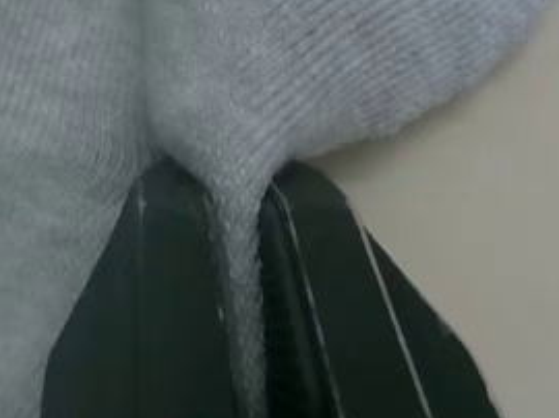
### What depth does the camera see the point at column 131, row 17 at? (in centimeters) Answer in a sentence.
In camera coordinates, the point at column 131, row 17 has a depth of 9.6 cm.

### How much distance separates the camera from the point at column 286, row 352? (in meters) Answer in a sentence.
Along the camera's viewing axis, the point at column 286, row 352 is 0.069 m out.

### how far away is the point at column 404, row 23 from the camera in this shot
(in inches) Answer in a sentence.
The point at column 404, row 23 appears at a camera distance of 3.6 in.

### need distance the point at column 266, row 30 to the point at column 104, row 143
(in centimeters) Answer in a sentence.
A string stretched from the point at column 266, row 30 to the point at column 104, row 143 would measure 2.3 cm.

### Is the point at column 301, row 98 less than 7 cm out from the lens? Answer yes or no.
No

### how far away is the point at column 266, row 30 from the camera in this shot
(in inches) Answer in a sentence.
The distance between the lens and the point at column 266, row 30 is 3.4 in.

